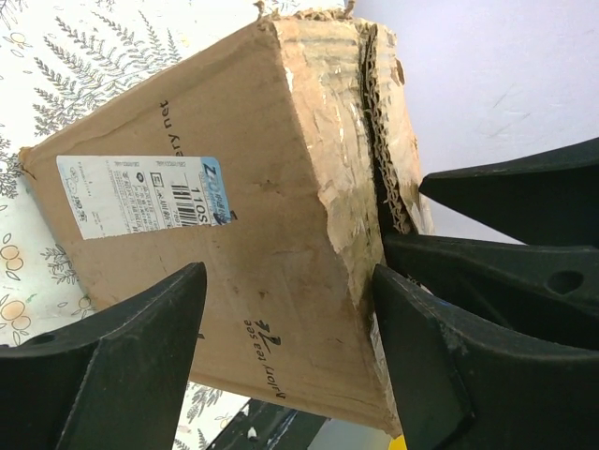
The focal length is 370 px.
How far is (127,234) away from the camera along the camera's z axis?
0.19m

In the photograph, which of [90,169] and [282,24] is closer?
[282,24]

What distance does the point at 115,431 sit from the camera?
76 mm

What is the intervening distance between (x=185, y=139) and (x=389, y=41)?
99mm

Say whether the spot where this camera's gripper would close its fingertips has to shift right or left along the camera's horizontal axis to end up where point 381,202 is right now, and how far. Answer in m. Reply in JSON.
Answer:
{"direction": "right", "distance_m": 0.041}

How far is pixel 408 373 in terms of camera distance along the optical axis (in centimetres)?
10.3

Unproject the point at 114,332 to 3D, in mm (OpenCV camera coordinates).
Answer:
(-39, 23, 79)

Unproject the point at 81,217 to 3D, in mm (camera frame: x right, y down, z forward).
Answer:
(-122, -7, 212)

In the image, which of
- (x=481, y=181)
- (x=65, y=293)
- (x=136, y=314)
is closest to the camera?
(x=136, y=314)

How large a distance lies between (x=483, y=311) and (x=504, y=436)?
0.08 meters

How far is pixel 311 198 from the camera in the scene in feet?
0.39

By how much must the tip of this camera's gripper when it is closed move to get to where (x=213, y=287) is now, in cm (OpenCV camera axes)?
(-3.4, 0.9, 1.7)

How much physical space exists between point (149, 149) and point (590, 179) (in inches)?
6.81

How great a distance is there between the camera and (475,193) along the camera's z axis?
0.565 ft

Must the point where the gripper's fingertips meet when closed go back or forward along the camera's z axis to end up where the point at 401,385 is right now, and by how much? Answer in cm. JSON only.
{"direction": "back", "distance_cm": 4.0}

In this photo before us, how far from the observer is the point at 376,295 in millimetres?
139

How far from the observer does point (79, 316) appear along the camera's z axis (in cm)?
26.0

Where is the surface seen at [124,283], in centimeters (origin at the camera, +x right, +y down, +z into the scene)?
(-10.0, 3.3, 21.9)

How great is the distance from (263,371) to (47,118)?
22.7cm

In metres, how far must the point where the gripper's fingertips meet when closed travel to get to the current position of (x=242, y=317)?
0.03

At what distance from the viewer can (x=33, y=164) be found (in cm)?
21.9

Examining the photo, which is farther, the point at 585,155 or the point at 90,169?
the point at 90,169

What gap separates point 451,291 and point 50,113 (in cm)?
27.7

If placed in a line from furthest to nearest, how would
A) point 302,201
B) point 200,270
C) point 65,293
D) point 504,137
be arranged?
1. point 504,137
2. point 65,293
3. point 200,270
4. point 302,201

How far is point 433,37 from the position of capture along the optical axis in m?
0.59

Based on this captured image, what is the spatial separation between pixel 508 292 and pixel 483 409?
73 millimetres

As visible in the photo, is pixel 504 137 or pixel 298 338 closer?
pixel 298 338
